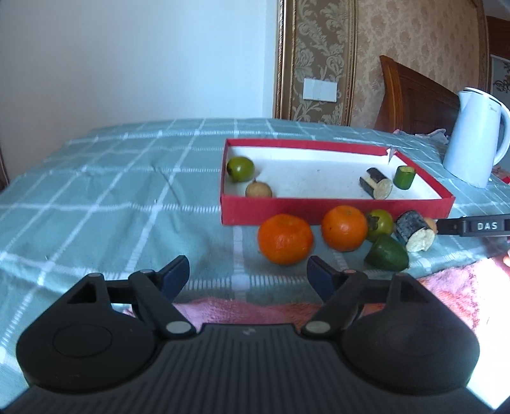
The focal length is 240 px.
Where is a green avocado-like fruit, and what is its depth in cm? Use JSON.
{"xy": [239, 167], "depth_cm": 29.2}
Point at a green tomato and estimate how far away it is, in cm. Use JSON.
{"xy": [379, 220], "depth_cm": 20.0}
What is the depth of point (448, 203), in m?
0.23
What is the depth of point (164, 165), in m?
0.36
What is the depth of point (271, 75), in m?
0.82
